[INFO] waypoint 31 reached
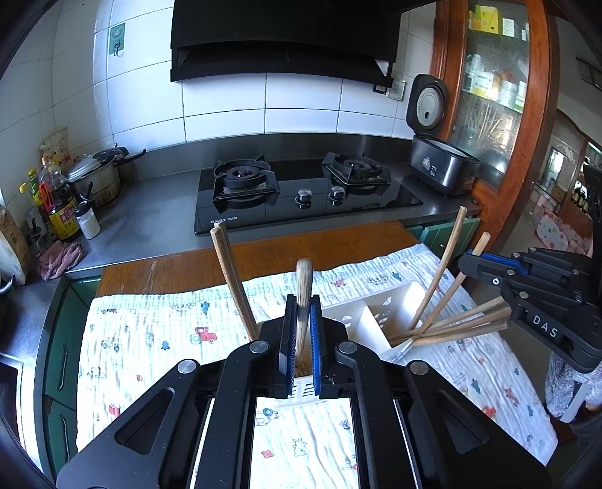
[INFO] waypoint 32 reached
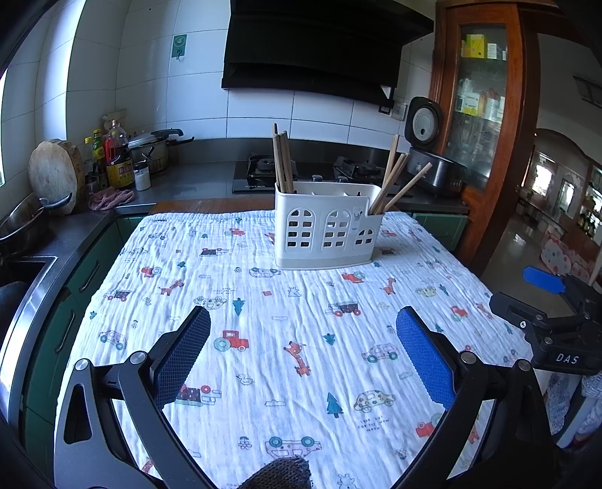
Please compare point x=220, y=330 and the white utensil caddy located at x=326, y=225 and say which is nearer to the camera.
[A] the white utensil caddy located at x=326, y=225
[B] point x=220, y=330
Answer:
B
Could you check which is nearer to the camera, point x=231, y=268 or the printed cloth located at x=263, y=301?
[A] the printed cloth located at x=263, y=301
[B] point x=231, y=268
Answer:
A
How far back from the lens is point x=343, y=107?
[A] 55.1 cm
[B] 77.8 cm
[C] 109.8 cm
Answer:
C
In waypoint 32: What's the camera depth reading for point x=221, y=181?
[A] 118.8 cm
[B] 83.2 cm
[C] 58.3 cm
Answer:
B
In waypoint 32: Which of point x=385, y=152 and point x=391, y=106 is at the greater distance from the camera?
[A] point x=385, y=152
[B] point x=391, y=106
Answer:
A
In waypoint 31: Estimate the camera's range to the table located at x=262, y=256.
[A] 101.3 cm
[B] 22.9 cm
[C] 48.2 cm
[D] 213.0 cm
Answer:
C
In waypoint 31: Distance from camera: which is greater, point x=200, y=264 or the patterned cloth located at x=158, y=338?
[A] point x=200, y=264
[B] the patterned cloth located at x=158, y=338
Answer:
A
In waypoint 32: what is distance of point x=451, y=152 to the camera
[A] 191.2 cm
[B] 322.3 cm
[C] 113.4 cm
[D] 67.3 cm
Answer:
C
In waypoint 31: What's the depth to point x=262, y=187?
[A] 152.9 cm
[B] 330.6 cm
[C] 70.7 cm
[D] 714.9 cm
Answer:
C
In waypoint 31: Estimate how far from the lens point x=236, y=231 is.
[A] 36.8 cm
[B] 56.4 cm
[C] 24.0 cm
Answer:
B
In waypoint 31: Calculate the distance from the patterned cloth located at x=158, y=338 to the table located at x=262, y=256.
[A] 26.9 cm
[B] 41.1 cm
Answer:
A
